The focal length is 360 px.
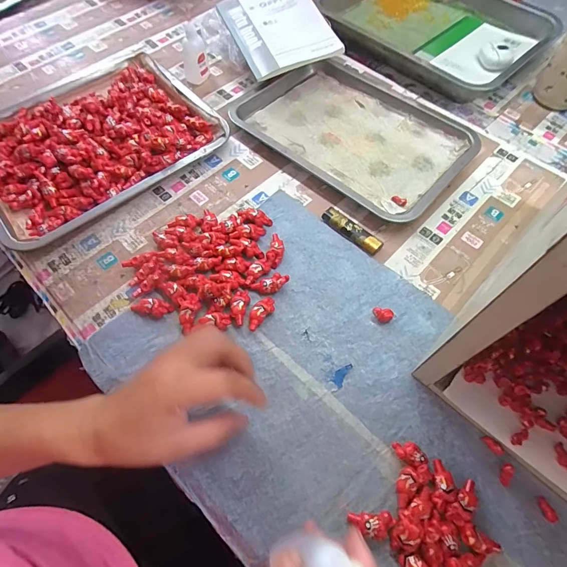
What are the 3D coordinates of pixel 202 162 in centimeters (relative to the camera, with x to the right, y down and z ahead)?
(-11.0, -16.5, 49.6)

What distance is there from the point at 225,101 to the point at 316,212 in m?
0.25

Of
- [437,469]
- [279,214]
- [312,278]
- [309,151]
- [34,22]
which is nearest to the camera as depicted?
[437,469]

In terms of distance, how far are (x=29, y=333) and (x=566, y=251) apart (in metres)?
0.77

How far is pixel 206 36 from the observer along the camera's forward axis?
60.2 cm

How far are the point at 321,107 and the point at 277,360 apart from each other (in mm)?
392

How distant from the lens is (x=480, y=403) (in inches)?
13.04

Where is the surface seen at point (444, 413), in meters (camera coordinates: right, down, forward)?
(0.152, 0.123, 0.344)

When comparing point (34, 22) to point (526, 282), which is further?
point (34, 22)

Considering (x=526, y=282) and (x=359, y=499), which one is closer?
(x=526, y=282)

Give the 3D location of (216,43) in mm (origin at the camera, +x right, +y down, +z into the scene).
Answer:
(-110, -396, 601)

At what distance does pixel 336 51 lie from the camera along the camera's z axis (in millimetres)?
531

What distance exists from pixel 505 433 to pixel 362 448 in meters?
0.12

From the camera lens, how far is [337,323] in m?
0.39

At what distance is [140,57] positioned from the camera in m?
0.58

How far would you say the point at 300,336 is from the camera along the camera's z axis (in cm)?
37.8

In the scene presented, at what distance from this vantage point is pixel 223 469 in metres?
0.32

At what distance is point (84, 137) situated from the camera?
474 mm

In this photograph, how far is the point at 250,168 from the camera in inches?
19.66

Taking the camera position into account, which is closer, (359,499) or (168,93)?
(359,499)

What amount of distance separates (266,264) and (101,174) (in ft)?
0.79

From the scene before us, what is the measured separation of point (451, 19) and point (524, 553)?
804 millimetres

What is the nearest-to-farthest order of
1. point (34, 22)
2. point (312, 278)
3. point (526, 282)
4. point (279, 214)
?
point (526, 282)
point (312, 278)
point (279, 214)
point (34, 22)
